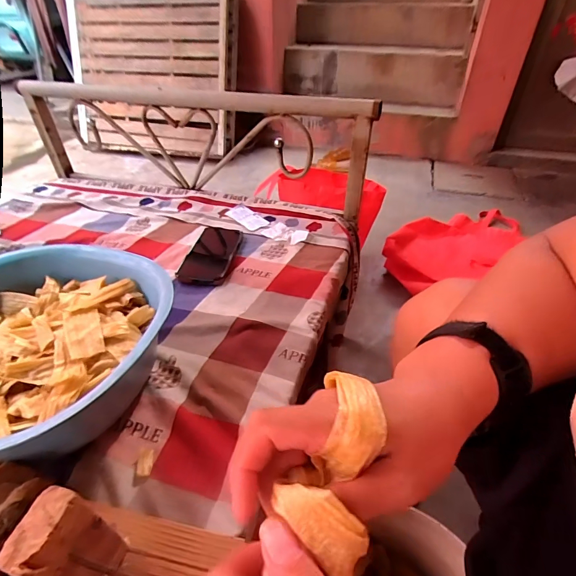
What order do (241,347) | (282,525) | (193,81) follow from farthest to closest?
(193,81) → (241,347) → (282,525)

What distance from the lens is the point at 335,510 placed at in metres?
0.16

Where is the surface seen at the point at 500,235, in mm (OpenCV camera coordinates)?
(831, -207, 1403)

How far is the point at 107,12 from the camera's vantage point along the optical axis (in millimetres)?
1470

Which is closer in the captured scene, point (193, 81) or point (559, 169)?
point (193, 81)

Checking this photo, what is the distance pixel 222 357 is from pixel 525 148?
2225mm

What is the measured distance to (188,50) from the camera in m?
1.56

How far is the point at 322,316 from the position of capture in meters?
0.52

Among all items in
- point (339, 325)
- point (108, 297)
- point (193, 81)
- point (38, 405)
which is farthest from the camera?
point (193, 81)

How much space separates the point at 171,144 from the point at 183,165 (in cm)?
11.0

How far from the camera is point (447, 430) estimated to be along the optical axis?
0.20 metres

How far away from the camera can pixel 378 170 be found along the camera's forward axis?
199.0 centimetres

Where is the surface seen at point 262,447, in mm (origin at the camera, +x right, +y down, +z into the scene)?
(-12, 77, 174)

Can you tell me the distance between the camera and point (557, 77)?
1.75m

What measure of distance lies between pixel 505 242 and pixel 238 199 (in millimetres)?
1106

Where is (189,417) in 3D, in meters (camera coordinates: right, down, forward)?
(-0.105, 0.137, 0.381)

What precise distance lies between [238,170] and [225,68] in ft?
1.47

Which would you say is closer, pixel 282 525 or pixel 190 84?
pixel 282 525

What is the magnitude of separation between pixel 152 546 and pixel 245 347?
0.23 metres

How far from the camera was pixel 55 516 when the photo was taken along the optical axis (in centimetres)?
20.3

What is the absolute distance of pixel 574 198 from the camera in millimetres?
1624

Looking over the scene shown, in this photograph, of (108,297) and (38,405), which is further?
(108,297)

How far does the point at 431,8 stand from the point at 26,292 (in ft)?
8.22
